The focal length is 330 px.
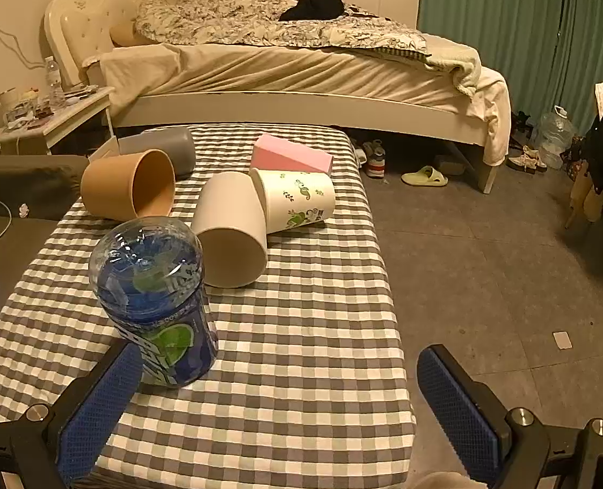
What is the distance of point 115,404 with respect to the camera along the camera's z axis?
78 mm

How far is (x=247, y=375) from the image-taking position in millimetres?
229

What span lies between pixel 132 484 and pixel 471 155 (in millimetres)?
1879

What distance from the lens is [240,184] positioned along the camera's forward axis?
306 mm

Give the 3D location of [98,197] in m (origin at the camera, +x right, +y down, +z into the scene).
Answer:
(-0.220, -0.052, 0.309)

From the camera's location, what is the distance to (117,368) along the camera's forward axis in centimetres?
8.3

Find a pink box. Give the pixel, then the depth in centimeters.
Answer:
[291,155], 38.6 centimeters

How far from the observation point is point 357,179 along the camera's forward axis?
45.4 cm

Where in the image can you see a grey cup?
(161, 147)

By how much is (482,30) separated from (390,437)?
10.599ft

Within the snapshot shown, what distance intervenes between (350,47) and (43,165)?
114.4cm

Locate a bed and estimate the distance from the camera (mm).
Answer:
(282, 71), 1185 mm

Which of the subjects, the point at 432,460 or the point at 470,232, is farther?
the point at 470,232

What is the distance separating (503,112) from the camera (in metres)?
1.21

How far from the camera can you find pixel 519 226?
129.7cm

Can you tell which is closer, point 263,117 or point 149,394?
point 149,394

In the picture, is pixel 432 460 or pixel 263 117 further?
pixel 263 117

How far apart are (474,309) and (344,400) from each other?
88.4cm

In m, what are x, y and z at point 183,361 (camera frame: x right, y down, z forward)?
(-0.077, 0.078, 0.199)

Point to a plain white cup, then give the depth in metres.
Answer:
(231,231), 0.254 metres

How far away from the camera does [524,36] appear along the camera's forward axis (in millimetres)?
2096

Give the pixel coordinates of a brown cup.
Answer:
(131, 191)
